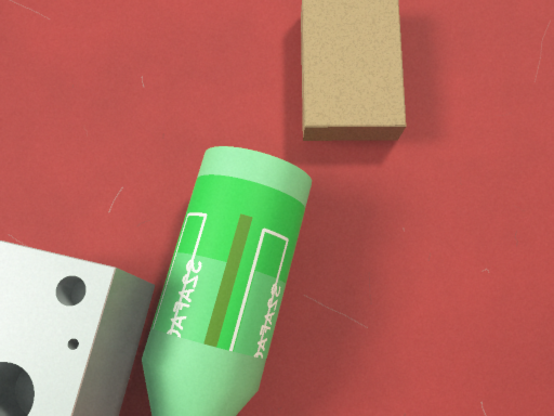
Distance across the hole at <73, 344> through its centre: 0.5 centimeters
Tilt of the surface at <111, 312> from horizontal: 90 degrees
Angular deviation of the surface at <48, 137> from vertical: 90 degrees
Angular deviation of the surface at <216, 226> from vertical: 73 degrees
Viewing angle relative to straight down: 13 degrees
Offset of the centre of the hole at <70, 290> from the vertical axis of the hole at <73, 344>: 2.2 centimeters
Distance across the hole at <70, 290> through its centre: 1.3 centimeters
